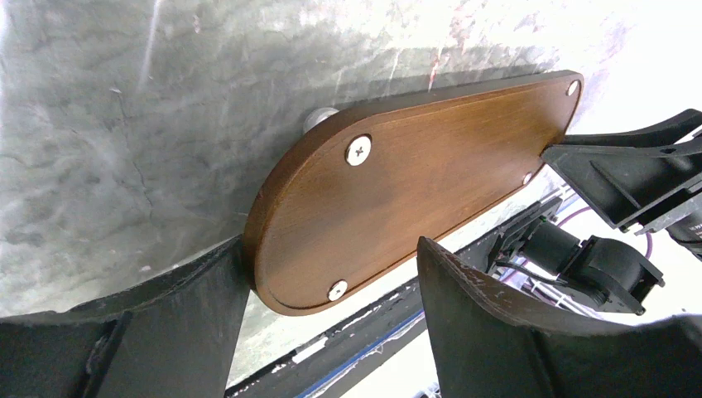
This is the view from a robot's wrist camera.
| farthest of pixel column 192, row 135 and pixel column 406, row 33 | pixel column 406, row 33 |
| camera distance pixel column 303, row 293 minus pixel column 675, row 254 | -456 millimetres |
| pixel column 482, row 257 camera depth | 445 millimetres |
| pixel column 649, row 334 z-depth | 38 millimetres |
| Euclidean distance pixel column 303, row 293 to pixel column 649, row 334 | 136 millimetres |
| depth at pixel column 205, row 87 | 115 millimetres |
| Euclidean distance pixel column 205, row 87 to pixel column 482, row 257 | 406 millimetres |
